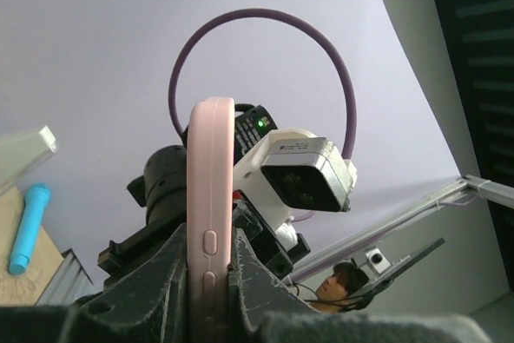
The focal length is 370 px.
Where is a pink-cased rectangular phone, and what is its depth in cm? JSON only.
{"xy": [211, 116], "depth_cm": 10.1}
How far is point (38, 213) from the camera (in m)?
0.722
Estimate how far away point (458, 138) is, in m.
2.528
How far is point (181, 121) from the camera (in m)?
0.806
